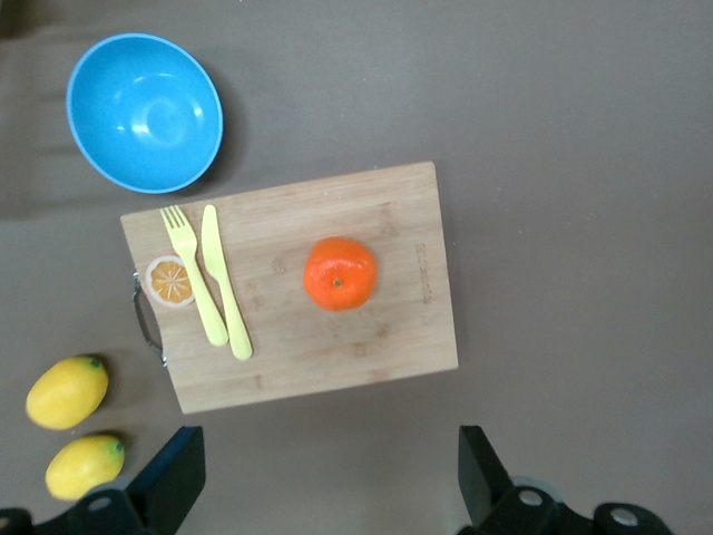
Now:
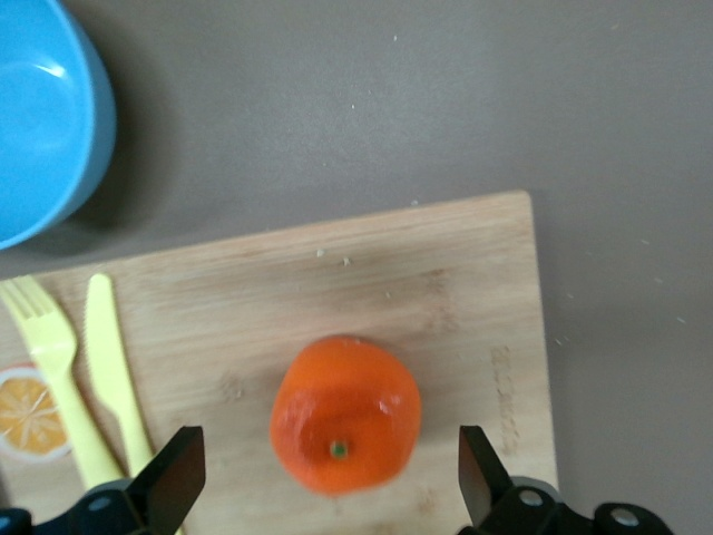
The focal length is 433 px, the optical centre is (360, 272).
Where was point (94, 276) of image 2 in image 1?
[206, 206]
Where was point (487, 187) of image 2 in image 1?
[413, 159]
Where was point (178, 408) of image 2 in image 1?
[250, 278]
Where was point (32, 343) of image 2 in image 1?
[175, 242]
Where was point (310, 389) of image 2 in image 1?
[323, 256]
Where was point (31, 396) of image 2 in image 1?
[173, 271]
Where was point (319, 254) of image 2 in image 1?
[325, 194]
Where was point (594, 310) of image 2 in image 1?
[472, 225]
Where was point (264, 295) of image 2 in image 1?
[296, 216]
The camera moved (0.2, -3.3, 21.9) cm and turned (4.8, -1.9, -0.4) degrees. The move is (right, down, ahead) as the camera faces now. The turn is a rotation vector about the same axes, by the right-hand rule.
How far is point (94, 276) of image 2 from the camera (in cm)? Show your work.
Same point in image 1: (206, 206)
Lens distortion: small
With the camera's turn undone = (206, 206) rotated by (-4.8, 1.9, 0.4) degrees = (224, 242)
Disparity in x = 224 - 94 = 130 px
Pixels from centre = 224 - 360 = -136 px
Depth = (focal length * move right - pixels from centre * move ahead) / disparity = (433 * 0.2 - (-136) * 21.9) / 130 = (86.6 - (-2978.4)) / 130 = 3065 / 130 = 23.6 cm
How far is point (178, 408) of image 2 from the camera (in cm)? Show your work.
Same point in image 1: (250, 278)
Lens distortion: small
With the camera's turn undone = (250, 278) rotated by (-4.8, 1.9, 0.4) degrees = (265, 314)
Disparity in y = 314 - 408 = -94 px
Pixels from centre = 314 - 272 = 42 px
Depth = (focal length * move down - pixels from centre * move ahead) / disparity = (433 * (-3.3) - 42 * 21.9) / (-94) = (-1428.9 - 919.8) / (-94) = -2348.7 / (-94) = 25.0 cm
